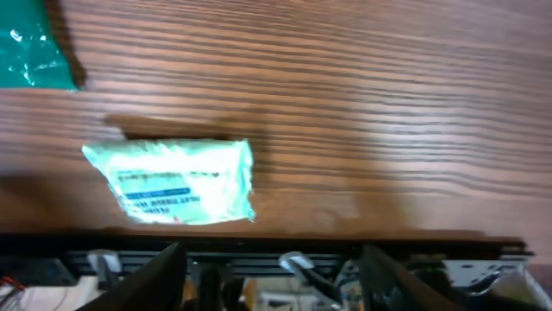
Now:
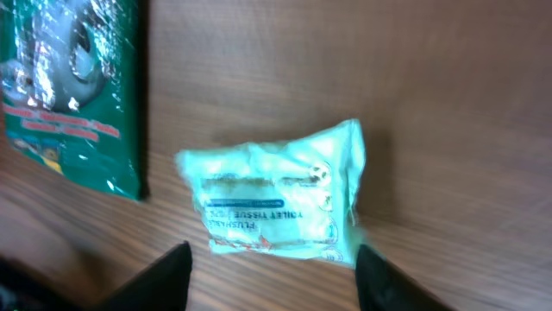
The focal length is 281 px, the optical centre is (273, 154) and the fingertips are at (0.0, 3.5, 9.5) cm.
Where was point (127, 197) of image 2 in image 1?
[54, 88]
